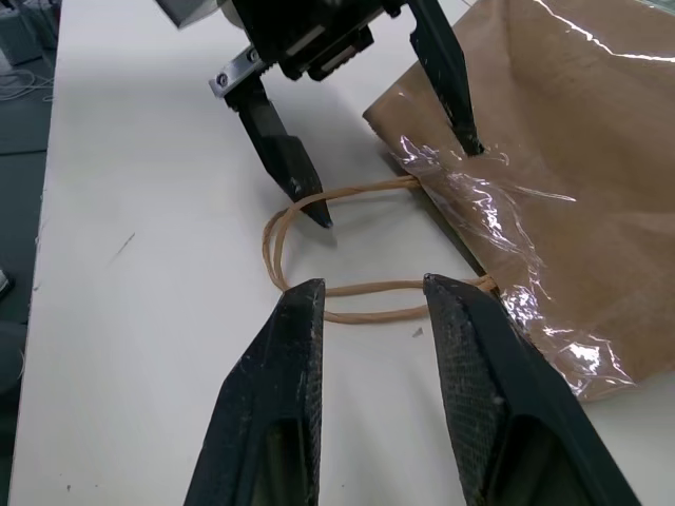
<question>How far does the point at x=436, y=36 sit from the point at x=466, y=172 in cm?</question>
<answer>7.5 centimetres</answer>
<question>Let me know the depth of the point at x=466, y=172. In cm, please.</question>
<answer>20.8 centimetres</answer>
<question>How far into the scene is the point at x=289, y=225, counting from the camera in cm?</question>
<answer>20.8 centimetres</answer>
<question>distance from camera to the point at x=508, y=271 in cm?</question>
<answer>18.1 centimetres</answer>
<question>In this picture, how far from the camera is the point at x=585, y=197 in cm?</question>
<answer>18.6 centimetres</answer>
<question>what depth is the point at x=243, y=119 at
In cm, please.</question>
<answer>18.7 centimetres</answer>
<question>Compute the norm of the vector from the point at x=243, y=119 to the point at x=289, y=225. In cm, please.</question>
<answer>5.4 centimetres</answer>
